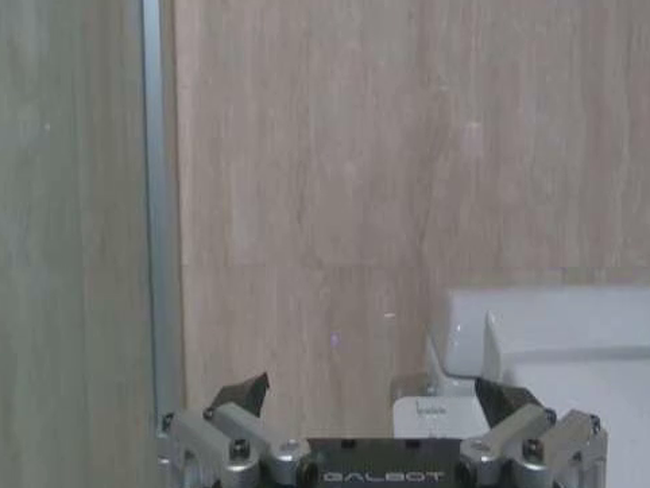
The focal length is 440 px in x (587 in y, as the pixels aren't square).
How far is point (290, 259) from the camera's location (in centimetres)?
61.7

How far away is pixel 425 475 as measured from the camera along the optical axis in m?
0.117

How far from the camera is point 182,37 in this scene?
632 mm

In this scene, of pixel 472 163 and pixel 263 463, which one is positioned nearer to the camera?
pixel 263 463

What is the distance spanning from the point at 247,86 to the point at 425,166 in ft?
0.863

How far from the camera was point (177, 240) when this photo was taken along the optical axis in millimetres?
628

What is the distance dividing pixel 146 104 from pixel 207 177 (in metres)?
0.104

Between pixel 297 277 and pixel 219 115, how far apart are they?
0.202m

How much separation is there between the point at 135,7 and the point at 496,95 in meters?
0.499

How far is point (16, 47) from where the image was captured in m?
0.651

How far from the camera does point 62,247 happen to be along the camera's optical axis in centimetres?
64.7

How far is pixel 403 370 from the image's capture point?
0.601 meters

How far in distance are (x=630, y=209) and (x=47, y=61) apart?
0.835m

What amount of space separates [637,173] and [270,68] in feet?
1.729

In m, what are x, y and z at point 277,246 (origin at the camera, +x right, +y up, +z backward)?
(-0.066, -0.003, -0.619)

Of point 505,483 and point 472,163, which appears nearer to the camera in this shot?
point 505,483

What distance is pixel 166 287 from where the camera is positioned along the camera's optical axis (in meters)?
0.621

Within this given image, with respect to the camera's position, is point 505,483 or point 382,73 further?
point 382,73

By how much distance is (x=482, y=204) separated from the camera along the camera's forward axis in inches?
23.68

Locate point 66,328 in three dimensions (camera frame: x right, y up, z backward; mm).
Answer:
(-363, -90, -641)

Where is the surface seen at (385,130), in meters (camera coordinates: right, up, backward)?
(0.084, 0.119, -0.612)
